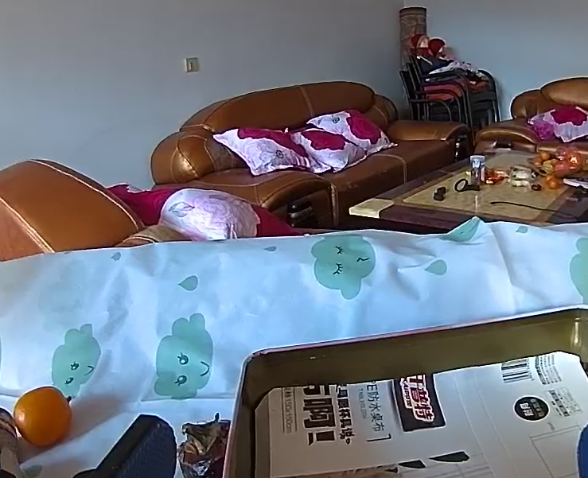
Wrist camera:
Give the depth of the point at 116,157 relative to the camera. 8.3 ft
From this vantage point, how far off is the point at 444,391? 0.8 ft
I'm trying to figure out how much farther back the point at 464,21 is than the point at 82,456. Any idea? 12.4 ft
Along the viewing direction, how far away is the point at 500,285? 1.0 ft
Tell me the distance from the viewpoint to the point at 526,29. 12.1 ft
Please estimate how far the point at 500,285 lies from the point at 526,29. 14.2 ft
Measure how far the point at 444,391 and the point at 82,456 are from each other. 0.7 ft
what's the real distance the point at 118,149 to the point at 464,21 10.8 ft
